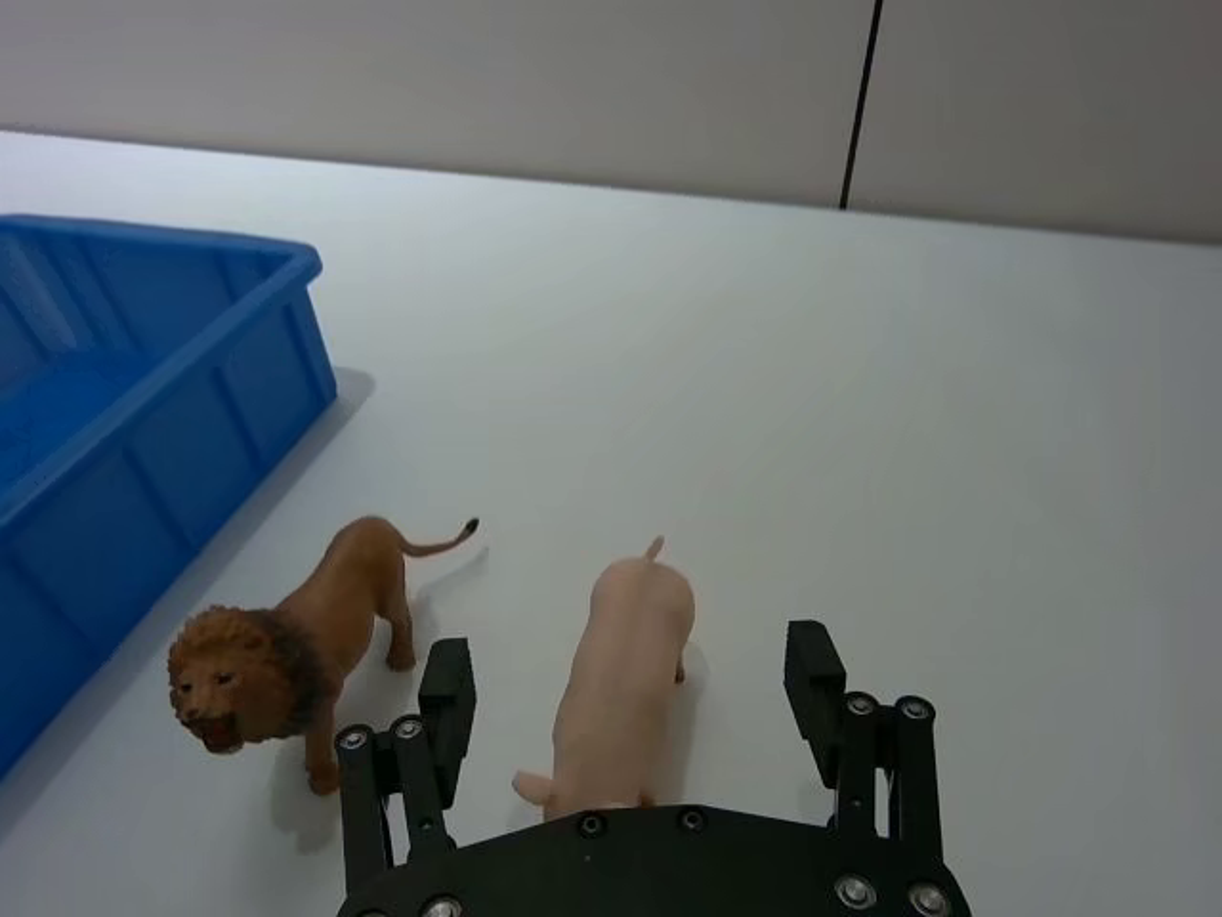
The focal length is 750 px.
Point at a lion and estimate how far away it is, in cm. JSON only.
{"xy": [308, 640], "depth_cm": 18.8}
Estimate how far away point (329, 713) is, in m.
0.202
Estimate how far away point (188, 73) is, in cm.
57.0
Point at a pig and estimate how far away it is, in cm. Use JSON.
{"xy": [621, 690], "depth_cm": 19.3}
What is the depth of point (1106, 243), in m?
0.448
